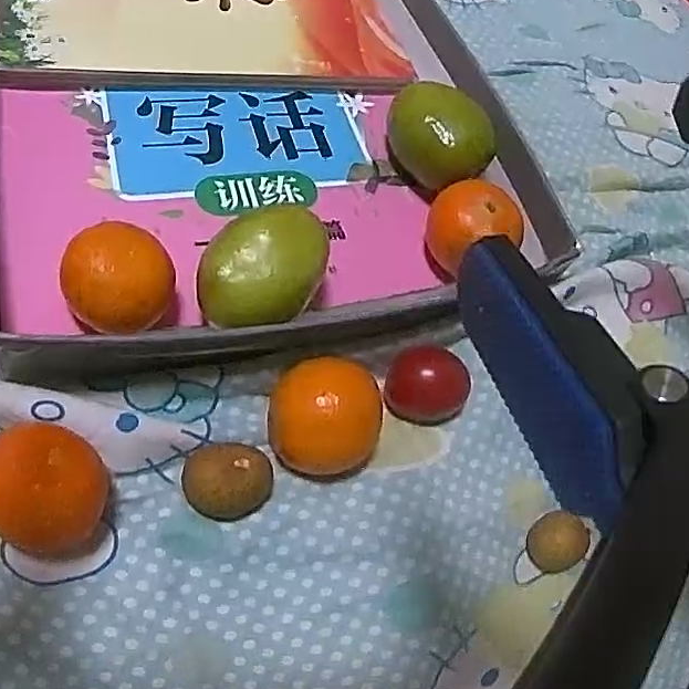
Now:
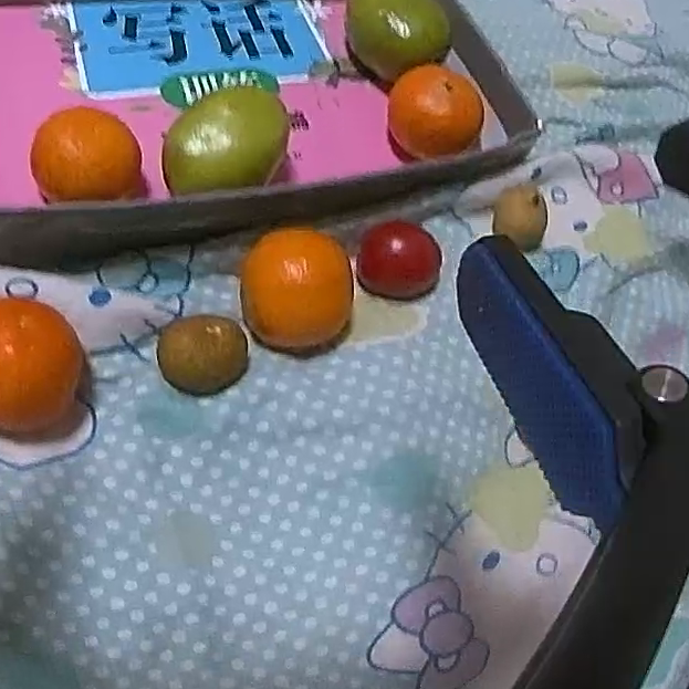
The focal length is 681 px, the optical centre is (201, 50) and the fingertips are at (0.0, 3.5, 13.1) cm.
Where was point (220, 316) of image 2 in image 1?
[247, 445]
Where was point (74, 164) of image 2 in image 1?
[106, 289]
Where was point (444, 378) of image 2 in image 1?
[461, 504]
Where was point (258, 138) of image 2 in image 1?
[297, 270]
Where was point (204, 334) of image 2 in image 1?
[231, 468]
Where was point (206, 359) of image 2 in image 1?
[232, 493]
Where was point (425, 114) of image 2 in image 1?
[465, 233]
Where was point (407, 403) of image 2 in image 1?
[424, 530]
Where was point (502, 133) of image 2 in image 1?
[541, 254]
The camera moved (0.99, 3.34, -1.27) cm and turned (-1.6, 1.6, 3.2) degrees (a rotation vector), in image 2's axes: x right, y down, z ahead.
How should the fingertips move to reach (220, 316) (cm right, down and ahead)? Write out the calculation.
In image 1: (247, 445)
Lens distortion: too large to triangulate
Estimated depth ≈ 19.7 cm
Right of the camera ≈ 0.6 cm
Down from the camera ≈ 8.1 cm
From the fingertips = (right, down, depth) − fingertips = (0.6, 8.1, 19.7) − (0.0, 3.5, 13.1) = (0.6, 4.6, 6.6) cm
Between the fingers? no
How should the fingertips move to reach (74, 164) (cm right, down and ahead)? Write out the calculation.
In image 1: (106, 289)
Lens distortion: too large to triangulate
Estimated depth ≈ 21.4 cm
Right of the camera = (x − centre x) × depth ÷ focal length = (74 − 201) × 21.4 ÷ 681 = -4.0 cm
Down from the camera = (y − centre y) × depth ÷ focal length = (164 − 50) × 21.4 ÷ 681 = 3.6 cm
From the fingertips = (right, down, depth) − fingertips = (-4.0, 3.6, 21.4) − (0.0, 3.5, 13.1) = (-4.0, 0.1, 8.3) cm
Between the fingers? no
